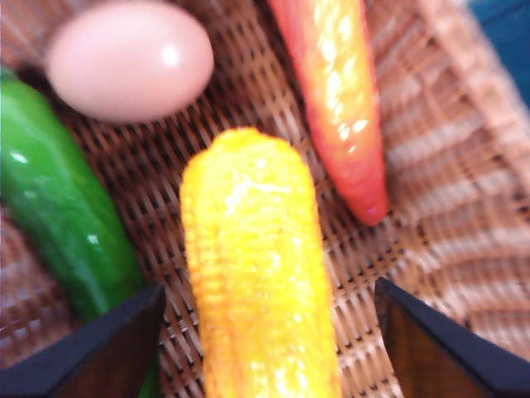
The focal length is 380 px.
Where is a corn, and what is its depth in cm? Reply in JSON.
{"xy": [257, 274], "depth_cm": 11.8}
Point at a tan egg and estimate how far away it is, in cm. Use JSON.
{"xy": [127, 60], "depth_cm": 13.6}
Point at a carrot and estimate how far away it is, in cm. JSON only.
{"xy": [340, 99], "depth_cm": 14.2}
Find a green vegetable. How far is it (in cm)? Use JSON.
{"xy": [58, 215], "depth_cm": 13.6}
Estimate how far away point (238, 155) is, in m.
0.121
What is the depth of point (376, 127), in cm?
15.2
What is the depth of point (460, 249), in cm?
15.0
